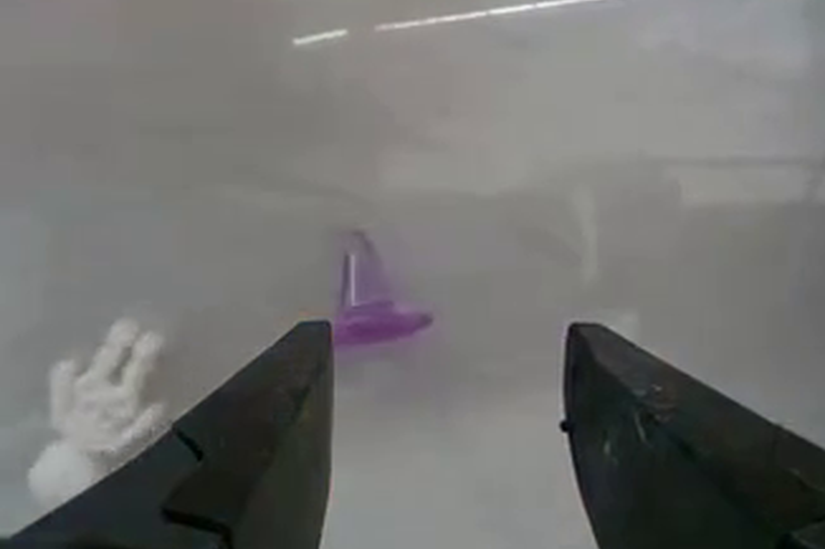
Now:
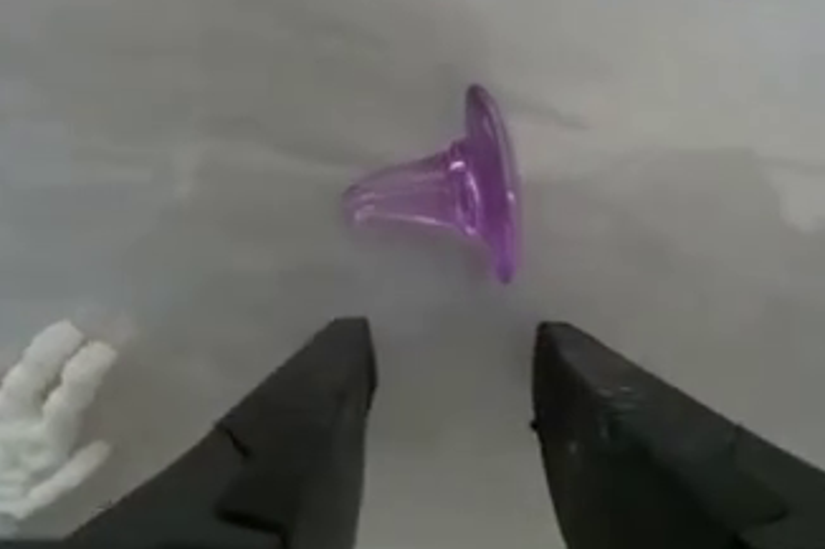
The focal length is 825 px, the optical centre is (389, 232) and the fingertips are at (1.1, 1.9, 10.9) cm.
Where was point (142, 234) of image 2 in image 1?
[175, 252]
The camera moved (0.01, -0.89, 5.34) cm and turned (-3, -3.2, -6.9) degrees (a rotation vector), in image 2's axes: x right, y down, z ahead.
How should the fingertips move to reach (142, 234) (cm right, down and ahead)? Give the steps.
Match in image 1: (175, 252)
Lens distortion: small
Corrected for the turn = (175, 252) rotated by (3, 3.2, 6.9) degrees = (225, 186)
Disparity in x = 225 − 142 = 83 px
Pixels from centre = 225 − 389 = -164 px
Depth = (focal length × move right − pixels from centre × move ahead) / disparity = (825 × 0.01 − (-164) × 5.34) / 83 = (8.25 − (-875.76)) / 83 = 884.01 / 83 = 10.7 cm
Right of the camera = (x − centre x) × depth / focal length = (142 − 389) × 10.7 / 825 = -3.2 cm
Down from the camera = (y − centre y) × depth / focal length = (234 − 232) × 10.7 / 825 = 0.0 cm
From the fingertips = (right, down, depth) − fingertips = (-3.2, 0.0, 10.7) − (1.1, 1.9, 10.9) = (-4.3, -1.9, -0.2) cm
Would closing now pinch that exact spot? maybe
